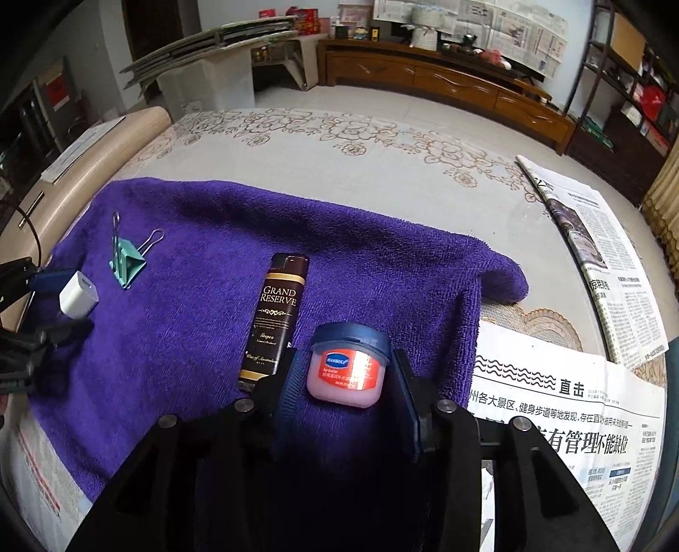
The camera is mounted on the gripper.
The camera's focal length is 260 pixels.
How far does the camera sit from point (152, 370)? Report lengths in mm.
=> 117
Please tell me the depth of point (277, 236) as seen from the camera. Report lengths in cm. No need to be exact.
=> 15
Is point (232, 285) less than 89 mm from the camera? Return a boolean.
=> false
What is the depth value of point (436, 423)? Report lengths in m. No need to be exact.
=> 0.07
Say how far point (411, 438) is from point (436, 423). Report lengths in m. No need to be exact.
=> 0.01
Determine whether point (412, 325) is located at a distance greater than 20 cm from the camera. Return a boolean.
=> false
